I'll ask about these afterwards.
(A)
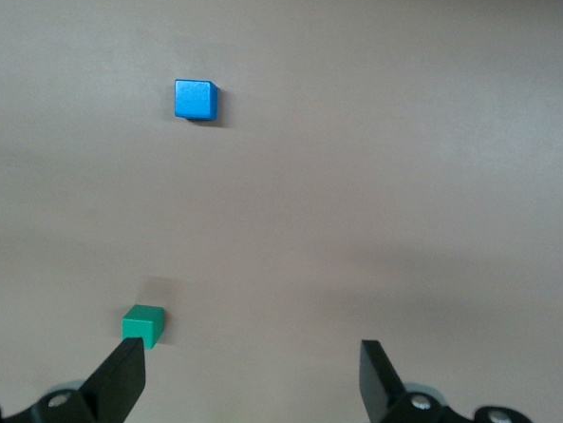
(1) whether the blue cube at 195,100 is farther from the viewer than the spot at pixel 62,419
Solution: yes
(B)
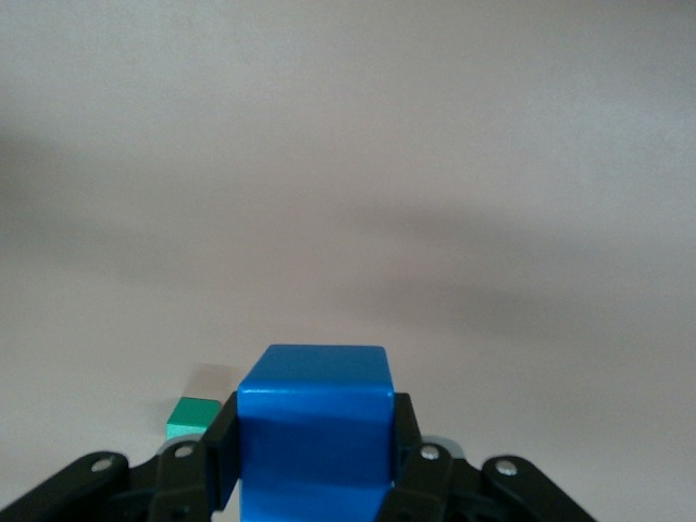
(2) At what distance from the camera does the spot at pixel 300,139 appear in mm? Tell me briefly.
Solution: Estimated at 430 millimeters.
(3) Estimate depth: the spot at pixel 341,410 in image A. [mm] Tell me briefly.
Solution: 645 millimeters from the camera.
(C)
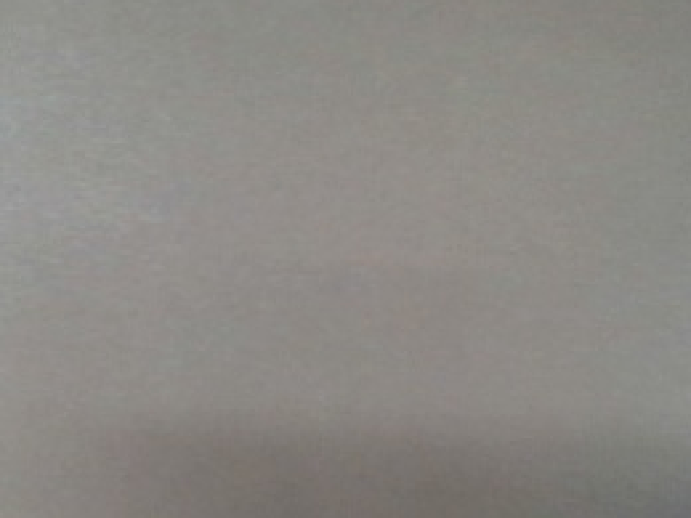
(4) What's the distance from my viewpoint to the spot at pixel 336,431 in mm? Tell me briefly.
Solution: 184 millimeters, roughly.
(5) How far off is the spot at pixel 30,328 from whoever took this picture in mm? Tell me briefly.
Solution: I'd estimate 181 millimeters.
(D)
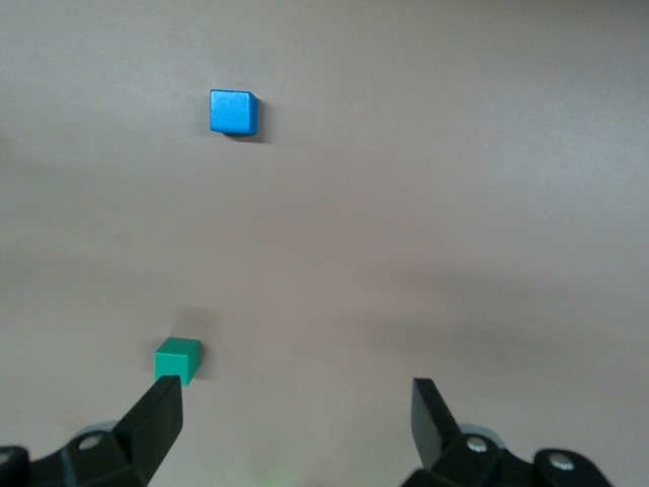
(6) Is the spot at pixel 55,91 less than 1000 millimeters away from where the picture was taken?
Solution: yes
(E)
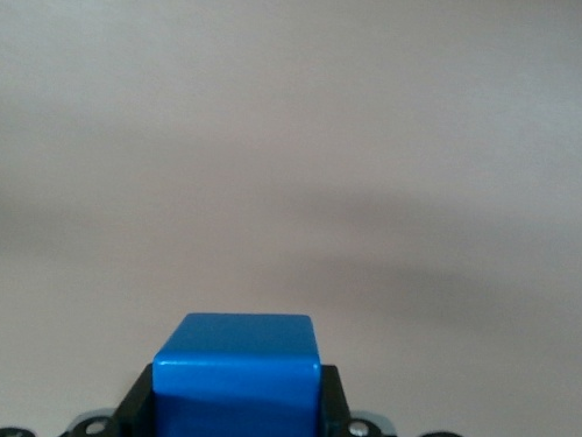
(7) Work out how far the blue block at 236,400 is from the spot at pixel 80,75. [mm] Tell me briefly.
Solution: roughly 404 millimeters
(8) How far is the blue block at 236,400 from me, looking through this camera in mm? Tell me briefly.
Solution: Around 128 millimeters.
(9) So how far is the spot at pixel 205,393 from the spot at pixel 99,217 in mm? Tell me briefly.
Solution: Roughly 385 millimeters in a straight line.
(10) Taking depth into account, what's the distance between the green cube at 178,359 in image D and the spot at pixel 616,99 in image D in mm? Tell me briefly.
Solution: Close to 696 millimeters.
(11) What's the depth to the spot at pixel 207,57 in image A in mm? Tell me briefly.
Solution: I'd say 536 millimeters.
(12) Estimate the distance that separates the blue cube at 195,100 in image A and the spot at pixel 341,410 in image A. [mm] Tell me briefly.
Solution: Close to 570 millimeters.
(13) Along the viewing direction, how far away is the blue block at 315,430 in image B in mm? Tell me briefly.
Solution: I'd estimate 130 millimeters.
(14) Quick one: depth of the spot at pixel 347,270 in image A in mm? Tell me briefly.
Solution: The camera is 596 millimeters from the spot at pixel 347,270 in image A.
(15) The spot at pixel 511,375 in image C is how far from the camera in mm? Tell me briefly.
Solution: Maybe 186 millimeters.
